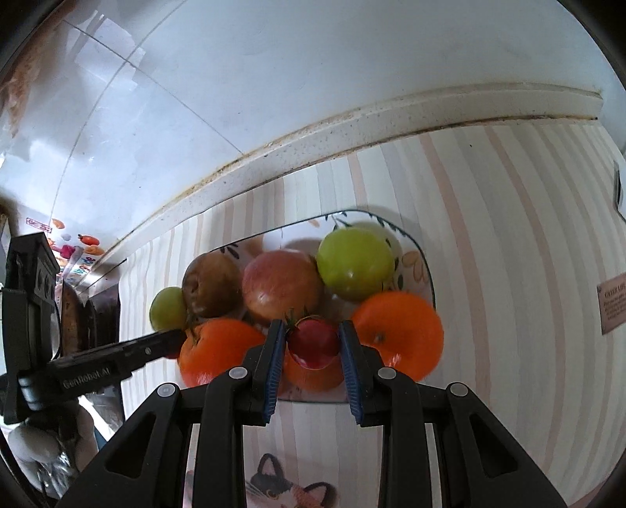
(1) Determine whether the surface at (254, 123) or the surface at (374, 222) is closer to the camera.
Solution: It looks like the surface at (374, 222) is nearer.
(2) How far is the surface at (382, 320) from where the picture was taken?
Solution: Roughly 13 cm from the viewpoint.
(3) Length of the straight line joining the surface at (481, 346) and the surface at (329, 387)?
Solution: Straight line: 13 cm.
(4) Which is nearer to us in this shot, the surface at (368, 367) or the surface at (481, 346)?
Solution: Should be the surface at (368, 367).
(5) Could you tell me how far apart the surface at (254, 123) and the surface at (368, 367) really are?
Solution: Close to 25 cm.
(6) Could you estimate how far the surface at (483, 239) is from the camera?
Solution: Roughly 17 cm.
